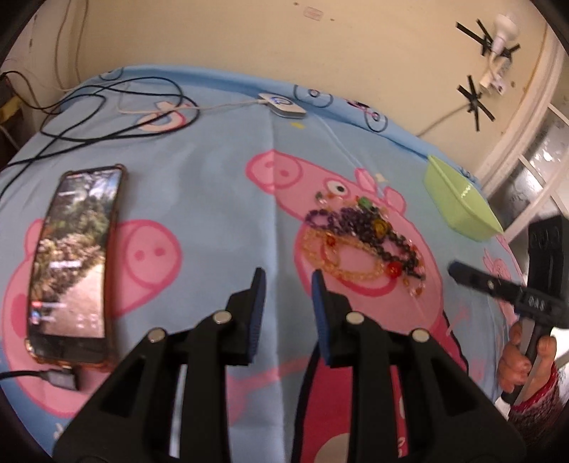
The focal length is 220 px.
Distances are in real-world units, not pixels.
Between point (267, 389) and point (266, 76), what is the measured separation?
0.475 meters

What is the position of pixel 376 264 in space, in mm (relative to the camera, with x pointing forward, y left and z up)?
(182, -79, -34)

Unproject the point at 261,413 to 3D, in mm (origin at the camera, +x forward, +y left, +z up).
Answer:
(86, 14, -102)

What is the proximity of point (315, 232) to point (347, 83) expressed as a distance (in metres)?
0.384

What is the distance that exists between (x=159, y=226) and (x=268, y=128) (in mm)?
210

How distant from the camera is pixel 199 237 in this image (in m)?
0.145

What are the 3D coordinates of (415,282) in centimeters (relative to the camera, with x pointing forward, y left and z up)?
(18.4, -12.5, -5.5)

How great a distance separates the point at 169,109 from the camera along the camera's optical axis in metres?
0.254

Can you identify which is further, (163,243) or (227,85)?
(227,85)

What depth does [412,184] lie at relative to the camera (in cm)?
32.9

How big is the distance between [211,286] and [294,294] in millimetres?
54

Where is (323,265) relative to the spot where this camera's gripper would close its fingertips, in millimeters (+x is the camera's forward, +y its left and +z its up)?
(34, -28, 5)

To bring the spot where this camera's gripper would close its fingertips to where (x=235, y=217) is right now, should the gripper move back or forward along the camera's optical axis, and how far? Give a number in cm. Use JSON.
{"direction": "forward", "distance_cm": 3.7}

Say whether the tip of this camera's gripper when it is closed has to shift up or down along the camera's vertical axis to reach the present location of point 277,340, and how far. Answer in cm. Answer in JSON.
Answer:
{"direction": "down", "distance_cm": 3.3}

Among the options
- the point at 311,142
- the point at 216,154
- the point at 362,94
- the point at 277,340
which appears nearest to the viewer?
the point at 277,340

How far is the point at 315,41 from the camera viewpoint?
1.027 feet

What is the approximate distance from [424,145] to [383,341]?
58.2 centimetres

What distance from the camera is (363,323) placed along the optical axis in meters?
0.073

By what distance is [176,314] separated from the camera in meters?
0.108

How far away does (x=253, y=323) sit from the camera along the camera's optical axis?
0.081 m

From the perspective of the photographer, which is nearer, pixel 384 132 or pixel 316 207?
pixel 316 207

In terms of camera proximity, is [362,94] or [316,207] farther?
[362,94]

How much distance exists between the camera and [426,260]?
212 mm

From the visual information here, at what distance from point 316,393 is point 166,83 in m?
0.488

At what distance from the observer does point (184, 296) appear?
116 mm

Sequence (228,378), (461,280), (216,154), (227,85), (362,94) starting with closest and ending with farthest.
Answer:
1. (228,378)
2. (461,280)
3. (216,154)
4. (227,85)
5. (362,94)

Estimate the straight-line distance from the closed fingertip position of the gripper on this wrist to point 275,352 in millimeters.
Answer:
43
